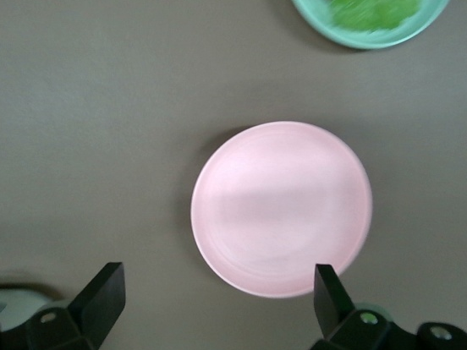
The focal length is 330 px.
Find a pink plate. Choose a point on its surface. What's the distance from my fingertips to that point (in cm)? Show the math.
Where the fingertips would meet: pixel (218, 283), depth: about 16.4 cm
Pink plate: pixel (282, 207), depth: about 37.9 cm
Ahead = object depth - fingertip depth = 37.9 - 16.4 = 21.5 cm
Right of the fingertips: about 6.0 cm
Down from the fingertips: about -0.7 cm
Total distance = sqrt(ahead^2 + right^2 + down^2) = sqrt(21.5^2 + 6.0^2 + (-0.7)^2) = 22.3 cm
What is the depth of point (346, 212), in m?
0.381
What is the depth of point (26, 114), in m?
0.332
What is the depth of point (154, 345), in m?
0.383
